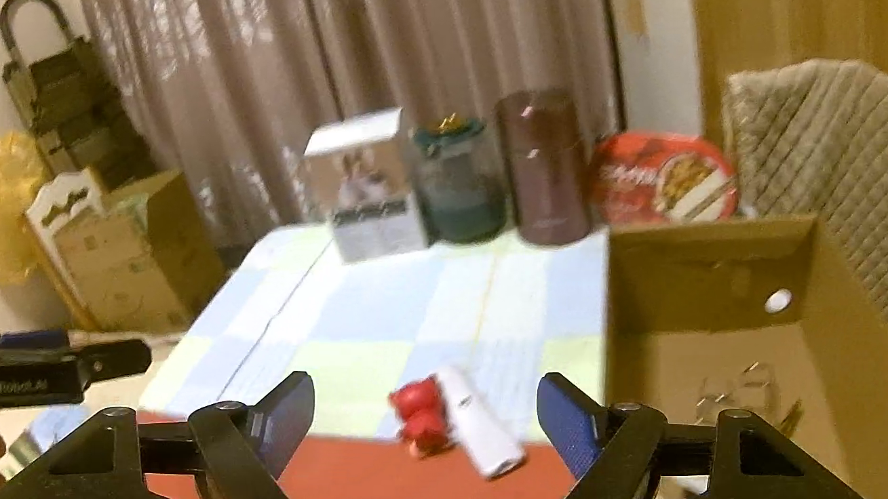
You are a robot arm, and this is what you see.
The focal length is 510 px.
[request] Does the small carton at pixel (x=357, y=159) surpass 2.2 in in width? (yes/no)
[reply] Yes.
[request] The small carton at pixel (x=357, y=159) length, in inches? Leave out the unit.
[reply] 7.9
[request] Determine the distance from the quilted cover at pixel (x=840, y=141) to the small carton at pixel (x=357, y=159). [inches] Leave out the unit.
[reply] 27.7
